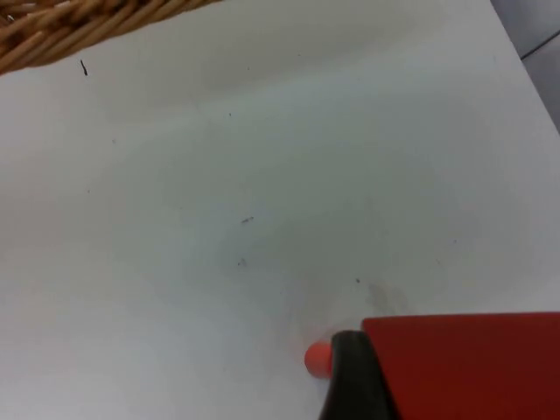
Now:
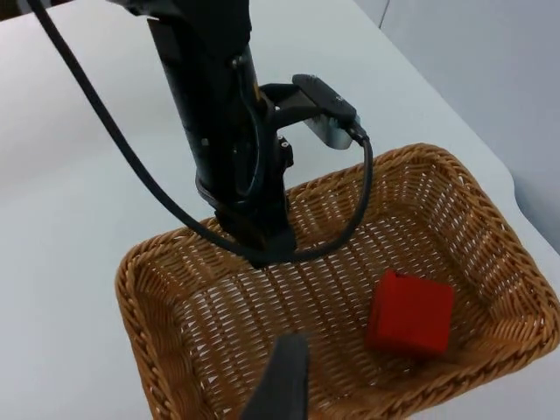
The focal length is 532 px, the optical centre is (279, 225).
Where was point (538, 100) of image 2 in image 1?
out of view
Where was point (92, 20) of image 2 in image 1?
out of view
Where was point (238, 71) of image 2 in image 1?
moved
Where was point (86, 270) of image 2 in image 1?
out of view
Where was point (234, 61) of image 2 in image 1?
moved
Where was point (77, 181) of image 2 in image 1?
out of view
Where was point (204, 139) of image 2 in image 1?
moved
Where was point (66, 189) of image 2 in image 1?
out of view
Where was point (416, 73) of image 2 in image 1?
out of view
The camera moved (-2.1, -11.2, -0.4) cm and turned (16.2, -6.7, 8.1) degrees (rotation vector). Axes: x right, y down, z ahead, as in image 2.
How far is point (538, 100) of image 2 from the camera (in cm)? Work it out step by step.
Same point in image 1: out of view, so can't triangulate
Estimated depth ≈ 56.6 cm
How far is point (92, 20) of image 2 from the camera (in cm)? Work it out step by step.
Same point in image 1: out of view, so can't triangulate
Estimated depth ≈ 66.6 cm
